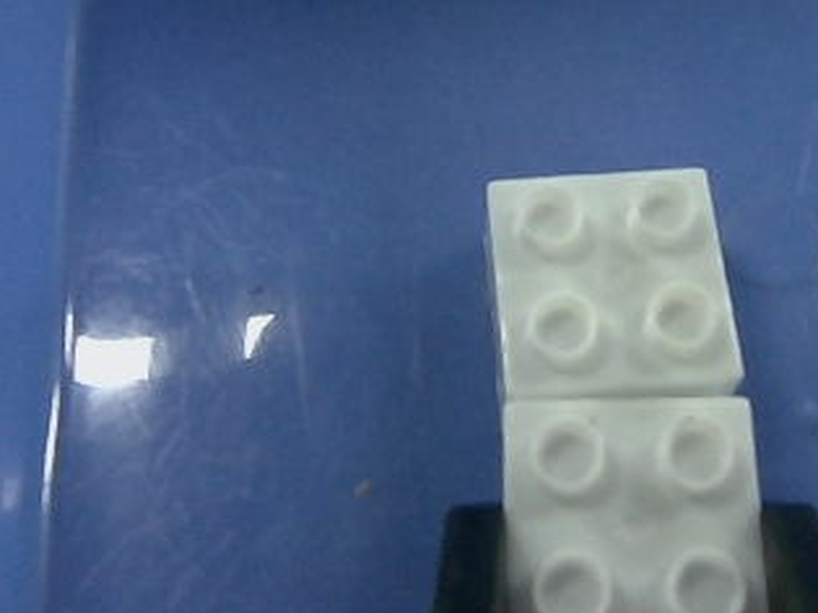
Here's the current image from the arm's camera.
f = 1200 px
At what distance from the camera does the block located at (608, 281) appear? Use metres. Approx. 0.163 metres.
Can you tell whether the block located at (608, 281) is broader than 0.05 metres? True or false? False.
